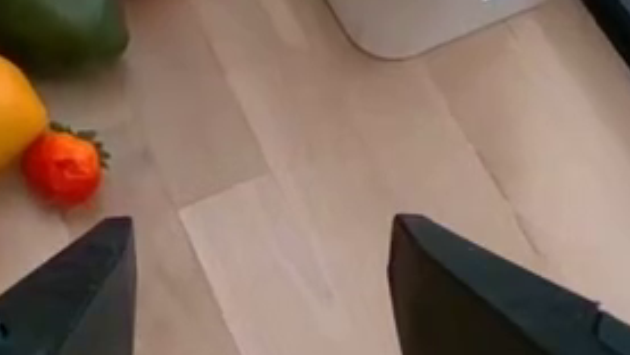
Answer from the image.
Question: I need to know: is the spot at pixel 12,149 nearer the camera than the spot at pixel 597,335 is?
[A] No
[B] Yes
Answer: [A]

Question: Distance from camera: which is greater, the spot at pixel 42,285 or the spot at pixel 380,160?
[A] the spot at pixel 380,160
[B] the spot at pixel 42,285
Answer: [A]

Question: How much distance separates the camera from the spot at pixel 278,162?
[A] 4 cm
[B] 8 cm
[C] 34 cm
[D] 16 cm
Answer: [C]

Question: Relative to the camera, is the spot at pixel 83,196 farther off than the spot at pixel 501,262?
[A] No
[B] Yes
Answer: [B]

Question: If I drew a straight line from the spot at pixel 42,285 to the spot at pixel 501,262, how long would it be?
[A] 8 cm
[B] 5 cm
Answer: [B]

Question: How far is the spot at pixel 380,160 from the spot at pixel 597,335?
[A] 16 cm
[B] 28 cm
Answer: [B]

